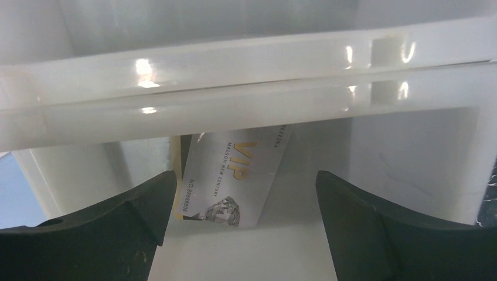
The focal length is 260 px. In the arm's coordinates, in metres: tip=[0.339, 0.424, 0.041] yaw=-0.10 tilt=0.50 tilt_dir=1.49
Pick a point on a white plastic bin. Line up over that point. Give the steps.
White plastic bin: at (384, 90)
Spot straight below the gripper: (245, 164)
Gap right in the picture ≈ 0.036 m
Gap up in the picture ≈ 0.061 m
Picture right, in the arm's axes = (cos(yaw), sin(yaw)) = (cos(-0.10), sin(-0.10)) = (0.995, -0.100)
Picture up, in the arm's axes = (-sin(yaw), cos(yaw)) = (0.100, 0.995)
Move = gap right * picture right + gap up * picture up = 0.036 * (0.995, -0.100) + 0.061 * (0.100, 0.995) = (0.042, 0.057) m
Goal = tip + move = (0.339, 0.424) + (0.042, 0.057) = (0.381, 0.481) m
Length of the move = sqrt(0.042^2 + 0.057^2) = 0.071 m
Lined up before the move (within 0.02 m)? 0.071 >= 0.02, so no
